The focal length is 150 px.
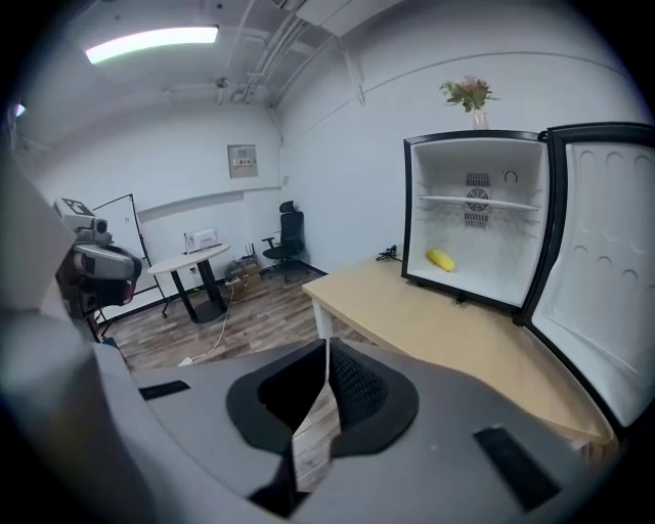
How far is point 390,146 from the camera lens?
1065 millimetres

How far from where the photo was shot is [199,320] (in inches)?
57.33

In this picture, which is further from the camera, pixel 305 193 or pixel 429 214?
pixel 305 193

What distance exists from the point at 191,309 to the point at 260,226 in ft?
5.625

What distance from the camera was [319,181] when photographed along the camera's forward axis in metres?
1.886

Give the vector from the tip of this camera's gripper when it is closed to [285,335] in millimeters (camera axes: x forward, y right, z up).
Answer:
(1216, -384, -616)

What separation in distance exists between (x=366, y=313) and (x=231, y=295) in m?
2.215

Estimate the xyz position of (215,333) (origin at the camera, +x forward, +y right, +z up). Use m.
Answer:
(1.313, -1.157, -0.730)

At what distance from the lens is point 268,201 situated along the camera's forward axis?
2600 millimetres

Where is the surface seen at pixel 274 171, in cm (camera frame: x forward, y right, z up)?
(251.1, -96.4, 166.6)

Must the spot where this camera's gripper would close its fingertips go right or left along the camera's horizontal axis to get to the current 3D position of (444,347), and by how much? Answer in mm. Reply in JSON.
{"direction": "right", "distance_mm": 263}

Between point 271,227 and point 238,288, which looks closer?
point 238,288

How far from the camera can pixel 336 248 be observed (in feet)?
6.560

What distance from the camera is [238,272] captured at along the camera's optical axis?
7.444ft

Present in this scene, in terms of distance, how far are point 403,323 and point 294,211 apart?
251.8 centimetres

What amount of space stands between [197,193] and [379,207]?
2542mm

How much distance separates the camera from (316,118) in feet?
5.154

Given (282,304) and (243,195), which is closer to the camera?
(282,304)

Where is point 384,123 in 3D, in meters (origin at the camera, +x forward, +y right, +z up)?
(1.014, 0.484, 1.190)

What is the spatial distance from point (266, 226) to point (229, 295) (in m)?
1.349

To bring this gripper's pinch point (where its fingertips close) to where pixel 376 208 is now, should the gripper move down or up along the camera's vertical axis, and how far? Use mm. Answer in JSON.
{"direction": "up", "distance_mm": 562}

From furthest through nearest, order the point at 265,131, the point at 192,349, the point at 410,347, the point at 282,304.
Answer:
the point at 265,131 > the point at 282,304 > the point at 192,349 > the point at 410,347

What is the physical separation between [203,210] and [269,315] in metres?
1.939

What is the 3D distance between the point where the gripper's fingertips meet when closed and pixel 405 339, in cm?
30.2

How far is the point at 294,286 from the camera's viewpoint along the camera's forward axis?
2229 mm

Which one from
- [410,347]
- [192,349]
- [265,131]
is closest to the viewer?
[410,347]

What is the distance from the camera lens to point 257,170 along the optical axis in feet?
7.591
